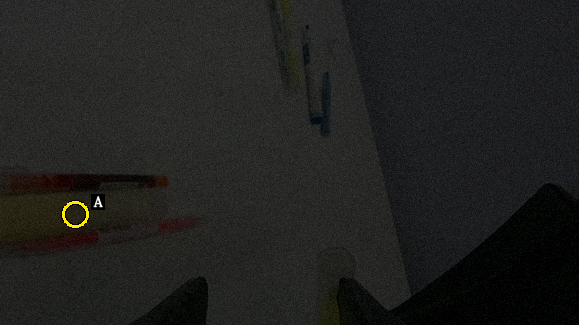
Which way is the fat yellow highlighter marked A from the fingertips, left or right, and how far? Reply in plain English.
Looks like 12.1 cm left.
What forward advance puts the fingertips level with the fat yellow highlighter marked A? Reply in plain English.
Looks like 8.7 cm.
